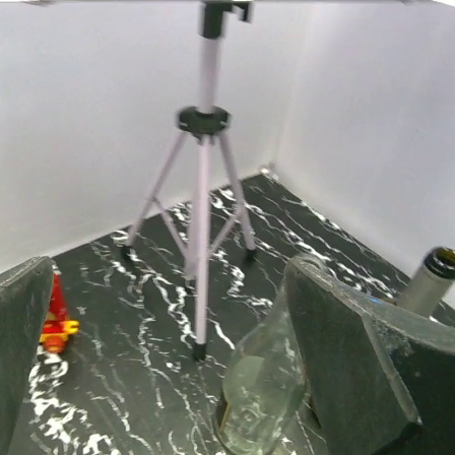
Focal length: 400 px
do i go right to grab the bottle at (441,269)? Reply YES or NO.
YES
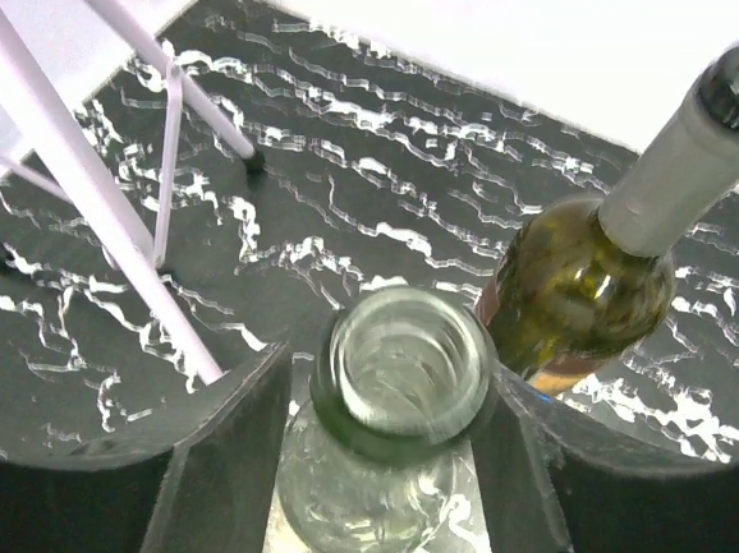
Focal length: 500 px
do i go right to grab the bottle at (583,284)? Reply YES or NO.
YES
